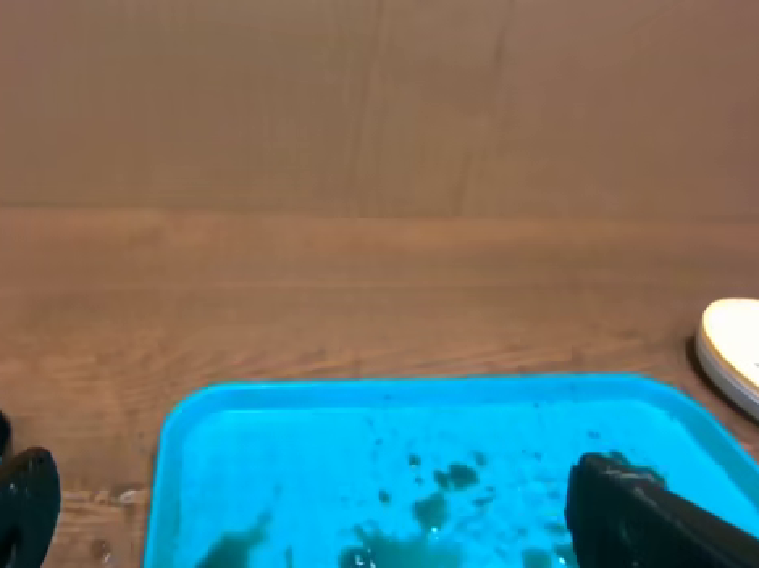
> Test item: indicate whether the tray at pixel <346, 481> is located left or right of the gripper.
Right
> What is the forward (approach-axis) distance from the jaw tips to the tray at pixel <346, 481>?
About 18.0 centimetres
